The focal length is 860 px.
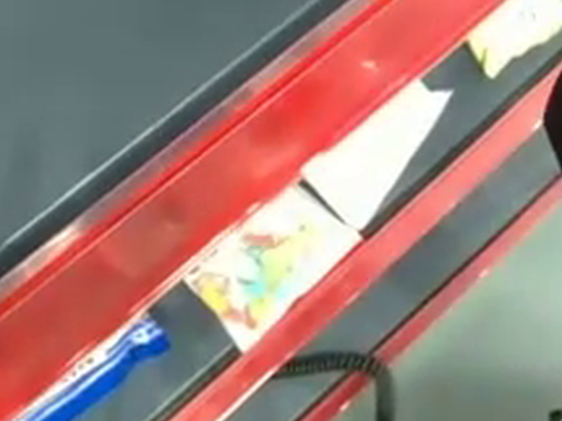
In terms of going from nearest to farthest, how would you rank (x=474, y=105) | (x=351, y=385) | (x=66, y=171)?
(x=66, y=171) → (x=474, y=105) → (x=351, y=385)

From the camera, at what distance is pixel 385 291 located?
106.7 cm

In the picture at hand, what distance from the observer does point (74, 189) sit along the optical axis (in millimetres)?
238

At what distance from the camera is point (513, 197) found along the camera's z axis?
1119 millimetres

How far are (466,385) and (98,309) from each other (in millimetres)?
1015

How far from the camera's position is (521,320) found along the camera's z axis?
1240mm

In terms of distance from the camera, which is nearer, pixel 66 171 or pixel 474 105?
pixel 66 171

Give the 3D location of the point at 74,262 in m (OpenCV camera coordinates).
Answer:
(-0.058, 0.015, 0.236)

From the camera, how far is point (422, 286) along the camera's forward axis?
106.9cm

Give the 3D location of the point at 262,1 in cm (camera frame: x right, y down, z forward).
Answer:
(-0.7, -6.6, 26.5)

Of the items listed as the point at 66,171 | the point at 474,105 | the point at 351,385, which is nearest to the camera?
the point at 66,171

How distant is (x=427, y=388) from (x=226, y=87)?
0.997 m

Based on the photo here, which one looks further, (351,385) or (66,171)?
(351,385)

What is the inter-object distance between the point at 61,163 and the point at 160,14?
5.9 cm

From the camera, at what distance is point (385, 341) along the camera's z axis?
41.32 inches

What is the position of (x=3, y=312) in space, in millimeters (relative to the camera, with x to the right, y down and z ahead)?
(-76, 28, 227)

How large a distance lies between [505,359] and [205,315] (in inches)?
27.35

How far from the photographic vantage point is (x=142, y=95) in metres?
0.251

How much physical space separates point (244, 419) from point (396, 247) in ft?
1.275

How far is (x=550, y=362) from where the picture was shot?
1.231m

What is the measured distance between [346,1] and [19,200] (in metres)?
0.117

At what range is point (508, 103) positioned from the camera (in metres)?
0.726
